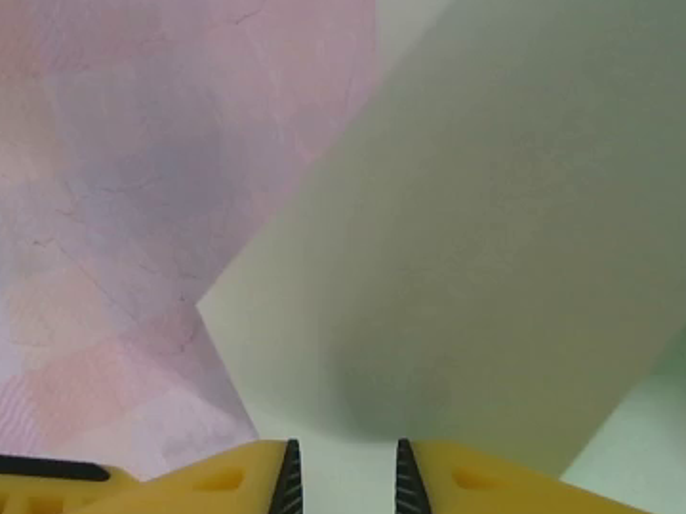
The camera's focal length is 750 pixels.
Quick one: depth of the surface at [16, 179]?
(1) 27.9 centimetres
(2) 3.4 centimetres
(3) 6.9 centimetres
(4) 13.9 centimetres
(1)
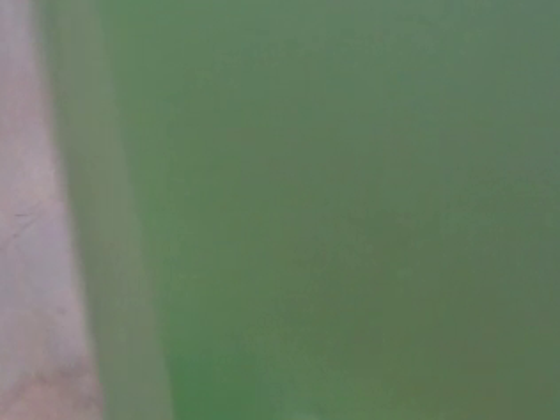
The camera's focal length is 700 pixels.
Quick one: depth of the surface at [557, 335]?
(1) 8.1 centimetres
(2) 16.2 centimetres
(1)
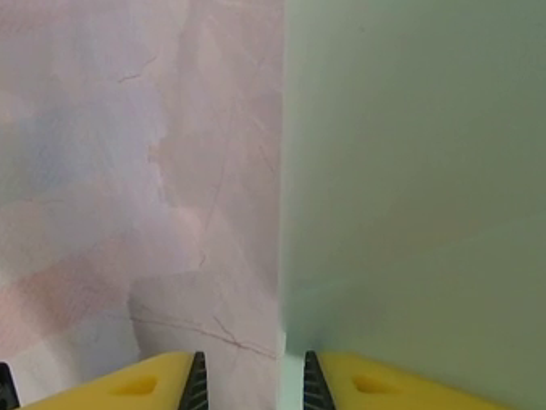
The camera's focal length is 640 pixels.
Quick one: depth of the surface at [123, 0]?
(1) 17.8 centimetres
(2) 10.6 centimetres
(2)
